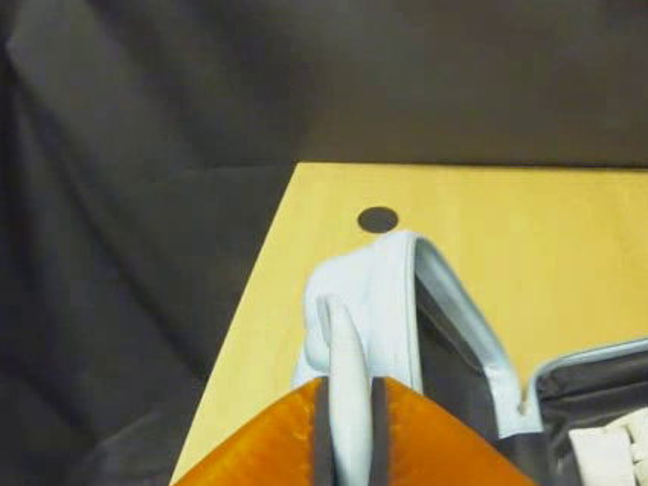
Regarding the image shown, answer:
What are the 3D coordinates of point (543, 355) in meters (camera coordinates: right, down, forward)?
(0.211, 0.132, 0.435)

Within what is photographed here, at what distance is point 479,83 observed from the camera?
0.576 metres

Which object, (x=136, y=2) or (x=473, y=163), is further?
(x=473, y=163)

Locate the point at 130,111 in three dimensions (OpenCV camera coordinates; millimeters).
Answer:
(-289, -209, 653)

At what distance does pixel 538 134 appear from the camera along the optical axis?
2.043 ft

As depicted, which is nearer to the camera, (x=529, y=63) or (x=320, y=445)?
(x=320, y=445)

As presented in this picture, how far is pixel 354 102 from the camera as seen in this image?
0.632m

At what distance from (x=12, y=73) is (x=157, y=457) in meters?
0.790

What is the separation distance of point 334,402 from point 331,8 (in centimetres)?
54.6

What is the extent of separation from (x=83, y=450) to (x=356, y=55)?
881mm

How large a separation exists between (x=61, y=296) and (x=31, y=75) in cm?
38.2

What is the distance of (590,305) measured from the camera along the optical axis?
0.469 m

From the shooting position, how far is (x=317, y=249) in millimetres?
596

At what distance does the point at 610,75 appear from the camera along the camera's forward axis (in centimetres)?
52.7

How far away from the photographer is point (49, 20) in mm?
531

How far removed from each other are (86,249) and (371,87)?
20.54 inches

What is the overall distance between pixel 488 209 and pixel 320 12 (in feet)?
1.182

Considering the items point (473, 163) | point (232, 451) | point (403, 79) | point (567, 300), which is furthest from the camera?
point (473, 163)

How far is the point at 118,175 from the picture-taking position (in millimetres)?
708

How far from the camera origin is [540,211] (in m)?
0.597

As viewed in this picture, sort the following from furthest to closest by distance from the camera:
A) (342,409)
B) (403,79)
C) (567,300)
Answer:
1. (403,79)
2. (567,300)
3. (342,409)

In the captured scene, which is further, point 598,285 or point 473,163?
point 473,163

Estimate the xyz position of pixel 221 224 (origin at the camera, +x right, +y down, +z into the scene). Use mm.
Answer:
(-172, -32, 807)
